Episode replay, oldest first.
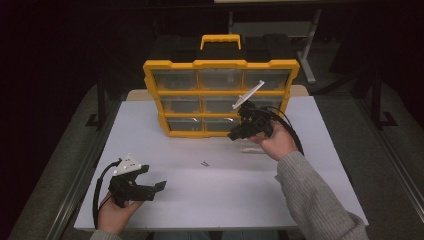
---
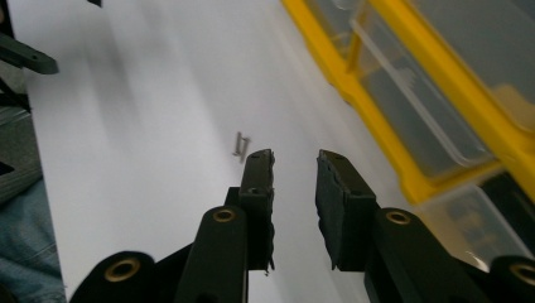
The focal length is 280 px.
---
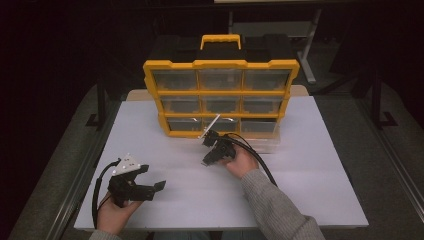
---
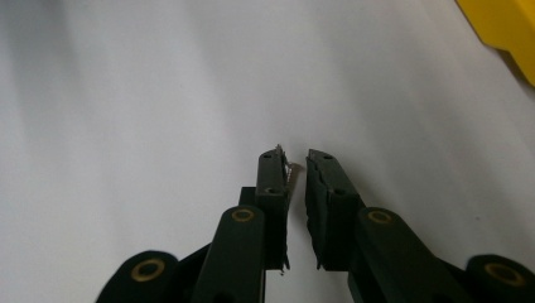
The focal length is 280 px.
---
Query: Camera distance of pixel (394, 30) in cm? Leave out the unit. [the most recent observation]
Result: 13.1
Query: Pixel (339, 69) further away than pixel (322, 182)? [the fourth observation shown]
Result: yes
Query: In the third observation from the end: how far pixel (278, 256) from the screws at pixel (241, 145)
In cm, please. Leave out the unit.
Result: 10.4
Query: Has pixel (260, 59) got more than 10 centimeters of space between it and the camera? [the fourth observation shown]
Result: yes
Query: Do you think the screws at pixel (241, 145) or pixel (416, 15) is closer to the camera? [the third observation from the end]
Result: pixel (416, 15)
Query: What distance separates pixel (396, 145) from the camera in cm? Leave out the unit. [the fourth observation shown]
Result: 12.0
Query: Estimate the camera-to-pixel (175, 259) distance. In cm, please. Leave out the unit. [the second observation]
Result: 6.5
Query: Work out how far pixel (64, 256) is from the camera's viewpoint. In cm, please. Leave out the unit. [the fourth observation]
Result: 13.7
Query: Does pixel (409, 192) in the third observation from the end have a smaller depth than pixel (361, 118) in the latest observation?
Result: no
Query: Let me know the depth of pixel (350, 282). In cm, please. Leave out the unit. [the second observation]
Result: 21.2
